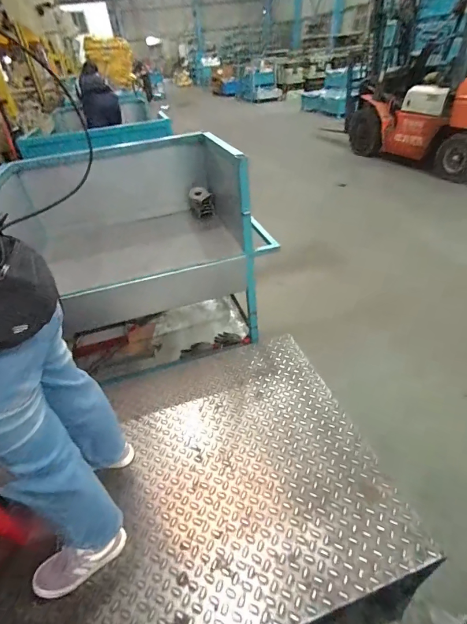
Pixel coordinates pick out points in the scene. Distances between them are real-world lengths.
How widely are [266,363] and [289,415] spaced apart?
29.2 cm

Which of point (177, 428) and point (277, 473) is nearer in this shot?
point (277, 473)

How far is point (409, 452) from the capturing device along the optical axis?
1496 millimetres

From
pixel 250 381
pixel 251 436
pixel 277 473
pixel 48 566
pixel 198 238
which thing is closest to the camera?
pixel 48 566

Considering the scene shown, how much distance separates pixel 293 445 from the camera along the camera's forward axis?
3.998 ft

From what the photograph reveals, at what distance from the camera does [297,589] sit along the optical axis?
2.918 feet

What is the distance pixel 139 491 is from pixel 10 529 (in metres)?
0.368

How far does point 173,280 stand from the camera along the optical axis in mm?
1751

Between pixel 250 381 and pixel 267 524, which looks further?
pixel 250 381

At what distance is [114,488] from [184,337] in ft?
2.950

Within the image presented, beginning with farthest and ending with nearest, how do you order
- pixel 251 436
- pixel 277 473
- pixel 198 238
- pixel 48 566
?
1. pixel 198 238
2. pixel 251 436
3. pixel 277 473
4. pixel 48 566

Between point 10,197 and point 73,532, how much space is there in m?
1.302

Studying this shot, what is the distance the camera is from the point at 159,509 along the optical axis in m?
1.075

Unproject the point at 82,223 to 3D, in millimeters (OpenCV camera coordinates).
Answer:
(-885, -518, 1954)

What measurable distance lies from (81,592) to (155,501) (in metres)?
0.283

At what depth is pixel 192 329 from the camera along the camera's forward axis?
1968 mm

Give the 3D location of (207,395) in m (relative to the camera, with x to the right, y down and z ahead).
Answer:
(-0.112, 0.354, 1.419)

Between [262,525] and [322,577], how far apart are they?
0.662 ft

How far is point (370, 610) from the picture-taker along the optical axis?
102.9 cm

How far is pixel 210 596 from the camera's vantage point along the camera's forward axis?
89.3cm

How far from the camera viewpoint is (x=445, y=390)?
1.405 meters

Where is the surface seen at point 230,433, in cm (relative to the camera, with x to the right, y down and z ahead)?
(-1.2, 46.0, 126.4)

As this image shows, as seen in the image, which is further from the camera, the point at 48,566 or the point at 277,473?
the point at 277,473
